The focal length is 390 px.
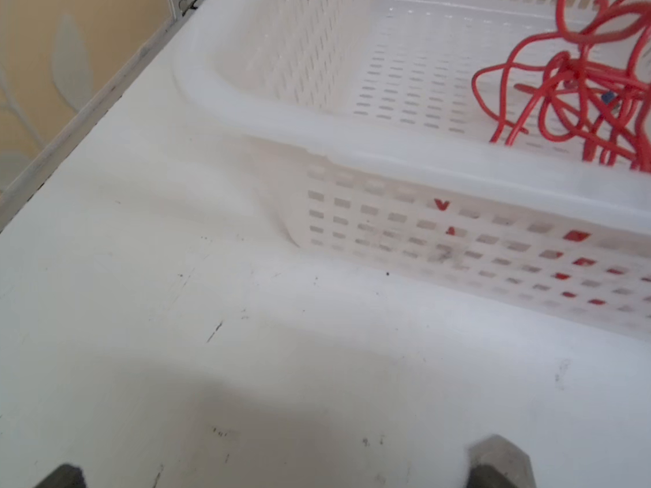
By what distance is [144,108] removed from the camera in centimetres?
27.9

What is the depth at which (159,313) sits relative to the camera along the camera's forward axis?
0.610 feet

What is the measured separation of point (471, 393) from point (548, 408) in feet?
0.104

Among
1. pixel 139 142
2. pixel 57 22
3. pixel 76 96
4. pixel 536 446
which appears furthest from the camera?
pixel 76 96

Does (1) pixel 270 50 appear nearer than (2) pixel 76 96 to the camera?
Yes

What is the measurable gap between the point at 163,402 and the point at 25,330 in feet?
0.272

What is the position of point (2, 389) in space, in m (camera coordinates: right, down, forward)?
(-0.149, 0.062, 0.157)

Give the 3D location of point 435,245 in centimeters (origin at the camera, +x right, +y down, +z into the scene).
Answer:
(4.3, 0.1, 16.2)

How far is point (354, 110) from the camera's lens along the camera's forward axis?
0.278 meters

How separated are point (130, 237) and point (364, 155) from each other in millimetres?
162

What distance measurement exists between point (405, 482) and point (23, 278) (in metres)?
0.212

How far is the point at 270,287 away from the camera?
0.200m

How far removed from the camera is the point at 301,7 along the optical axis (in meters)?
0.202

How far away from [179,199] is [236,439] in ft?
0.447

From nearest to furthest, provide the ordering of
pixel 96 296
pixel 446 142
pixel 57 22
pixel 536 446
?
pixel 446 142
pixel 536 446
pixel 96 296
pixel 57 22

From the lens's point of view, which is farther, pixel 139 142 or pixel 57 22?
pixel 57 22

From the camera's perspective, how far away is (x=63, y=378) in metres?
0.163

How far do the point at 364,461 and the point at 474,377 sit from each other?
2.45 inches

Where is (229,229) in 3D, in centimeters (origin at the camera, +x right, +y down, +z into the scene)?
(-5.6, -0.7, 21.9)

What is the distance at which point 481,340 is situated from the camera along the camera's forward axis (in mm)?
193

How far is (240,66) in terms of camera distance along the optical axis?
0.476 ft

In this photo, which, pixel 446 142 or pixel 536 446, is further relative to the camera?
pixel 536 446

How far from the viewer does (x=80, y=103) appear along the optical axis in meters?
0.330
